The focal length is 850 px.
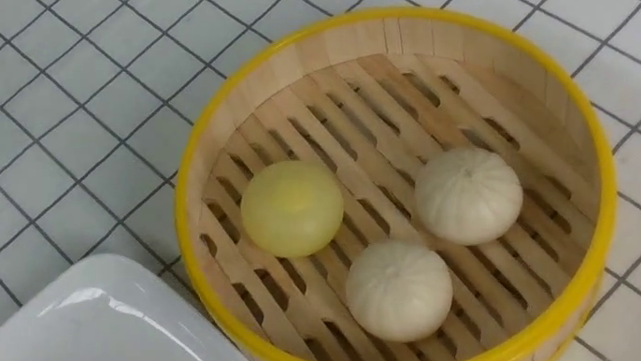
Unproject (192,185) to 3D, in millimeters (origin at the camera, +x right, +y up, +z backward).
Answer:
(-71, -3, -465)

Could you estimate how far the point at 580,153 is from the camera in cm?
46.1

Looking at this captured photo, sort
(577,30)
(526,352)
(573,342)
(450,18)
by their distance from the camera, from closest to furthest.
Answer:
(526,352), (573,342), (450,18), (577,30)

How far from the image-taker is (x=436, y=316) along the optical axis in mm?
415

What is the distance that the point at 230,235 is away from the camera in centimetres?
49.4

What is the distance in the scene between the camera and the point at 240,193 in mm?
497

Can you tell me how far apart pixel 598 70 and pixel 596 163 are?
0.122 metres

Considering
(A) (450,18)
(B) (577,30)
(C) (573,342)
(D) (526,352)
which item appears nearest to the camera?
(D) (526,352)

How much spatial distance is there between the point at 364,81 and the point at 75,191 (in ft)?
0.663

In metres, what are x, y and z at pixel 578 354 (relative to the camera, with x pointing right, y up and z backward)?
(0.130, -0.089, -0.446)

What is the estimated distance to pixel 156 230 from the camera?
523mm

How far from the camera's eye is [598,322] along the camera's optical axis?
0.453 m

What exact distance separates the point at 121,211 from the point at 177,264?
57 millimetres

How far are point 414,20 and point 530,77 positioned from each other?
0.236 ft

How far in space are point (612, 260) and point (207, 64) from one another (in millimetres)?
289

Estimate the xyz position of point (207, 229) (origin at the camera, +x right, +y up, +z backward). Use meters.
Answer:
(-0.065, -0.028, -0.484)

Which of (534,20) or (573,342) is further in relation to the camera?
(534,20)

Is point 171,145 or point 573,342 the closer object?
point 573,342

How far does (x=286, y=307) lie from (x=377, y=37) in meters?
0.172

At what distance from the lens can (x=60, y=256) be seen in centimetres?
52.5

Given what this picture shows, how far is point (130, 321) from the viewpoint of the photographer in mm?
480

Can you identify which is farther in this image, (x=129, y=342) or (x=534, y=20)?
(x=534, y=20)

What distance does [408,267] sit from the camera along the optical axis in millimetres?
415
